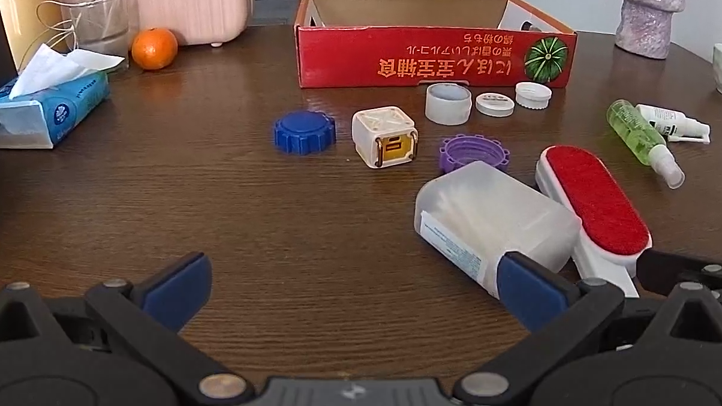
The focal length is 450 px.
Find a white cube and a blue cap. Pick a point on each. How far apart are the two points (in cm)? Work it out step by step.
White cube: at (385, 136), depth: about 34.0 cm
Blue cap: at (304, 132), depth: about 37.0 cm
Difference in the image plane: about 6.5 cm
Depth difference = 37.0 - 34.0 = 3.0 cm
Total distance = sqrt(difference in the image plane^2 + depth difference^2) = sqrt(6.5^2 + 3.0^2) = 7.2 cm
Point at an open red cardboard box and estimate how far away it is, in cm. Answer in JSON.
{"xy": [435, 61], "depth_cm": 48.5}
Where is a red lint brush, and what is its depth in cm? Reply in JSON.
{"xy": [591, 204], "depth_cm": 26.2}
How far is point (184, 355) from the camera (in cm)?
6.6
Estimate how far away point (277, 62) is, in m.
0.575
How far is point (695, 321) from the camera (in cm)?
7.0
